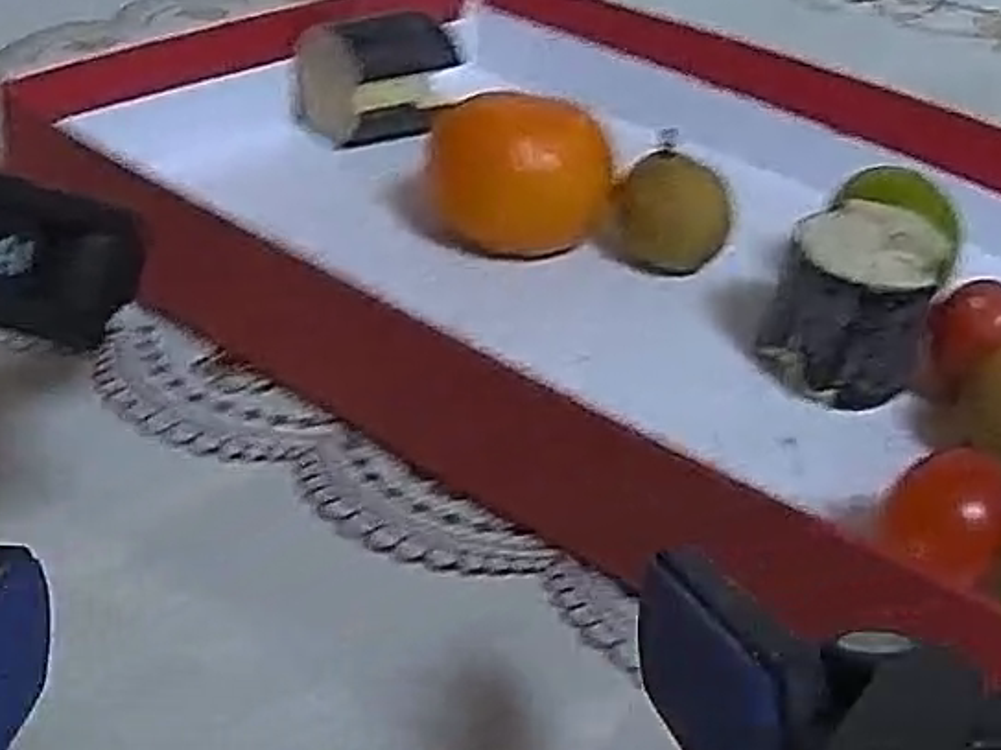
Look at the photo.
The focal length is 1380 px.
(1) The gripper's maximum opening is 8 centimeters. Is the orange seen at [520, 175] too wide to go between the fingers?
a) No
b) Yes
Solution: a)
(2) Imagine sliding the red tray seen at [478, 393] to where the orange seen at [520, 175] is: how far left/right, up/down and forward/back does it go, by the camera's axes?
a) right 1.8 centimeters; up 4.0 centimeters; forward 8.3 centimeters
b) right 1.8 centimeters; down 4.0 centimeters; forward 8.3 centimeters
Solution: a)
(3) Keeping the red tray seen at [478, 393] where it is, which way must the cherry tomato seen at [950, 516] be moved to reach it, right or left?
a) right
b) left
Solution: b)
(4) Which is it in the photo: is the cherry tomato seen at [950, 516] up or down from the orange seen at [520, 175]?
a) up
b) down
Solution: b)
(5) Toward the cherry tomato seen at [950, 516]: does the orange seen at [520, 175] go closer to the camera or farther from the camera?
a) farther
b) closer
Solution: b)
